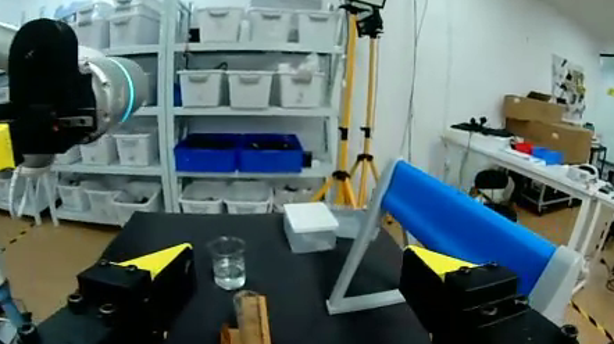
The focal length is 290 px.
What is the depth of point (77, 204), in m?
1.836
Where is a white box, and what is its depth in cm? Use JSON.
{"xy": [249, 86], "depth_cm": 173.3}
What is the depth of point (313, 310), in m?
0.440
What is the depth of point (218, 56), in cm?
214.4
